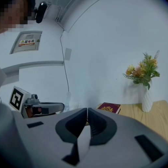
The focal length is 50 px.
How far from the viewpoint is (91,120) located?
84 mm

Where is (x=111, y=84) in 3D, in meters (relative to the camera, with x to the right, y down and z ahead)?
(0.241, 0.007, 0.387)

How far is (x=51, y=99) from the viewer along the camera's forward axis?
57.9 centimetres

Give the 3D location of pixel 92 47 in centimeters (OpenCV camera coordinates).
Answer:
(8.8, -39.4, 44.7)

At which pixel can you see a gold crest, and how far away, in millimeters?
(109, 107), 316 millimeters

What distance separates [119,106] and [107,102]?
15.9 centimetres

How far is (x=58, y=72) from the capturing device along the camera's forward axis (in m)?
0.71

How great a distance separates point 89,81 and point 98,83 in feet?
0.41

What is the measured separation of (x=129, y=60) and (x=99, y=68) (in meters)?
0.27

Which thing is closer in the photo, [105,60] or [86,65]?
[105,60]

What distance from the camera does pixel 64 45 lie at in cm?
69.3

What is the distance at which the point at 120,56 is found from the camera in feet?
0.94

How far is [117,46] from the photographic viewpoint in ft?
0.93

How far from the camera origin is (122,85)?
12.81 inches

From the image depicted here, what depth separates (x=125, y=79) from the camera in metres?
0.30

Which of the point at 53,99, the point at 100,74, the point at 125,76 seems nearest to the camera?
the point at 125,76

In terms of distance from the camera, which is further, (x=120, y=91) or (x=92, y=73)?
(x=92, y=73)

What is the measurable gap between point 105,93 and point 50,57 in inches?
34.18
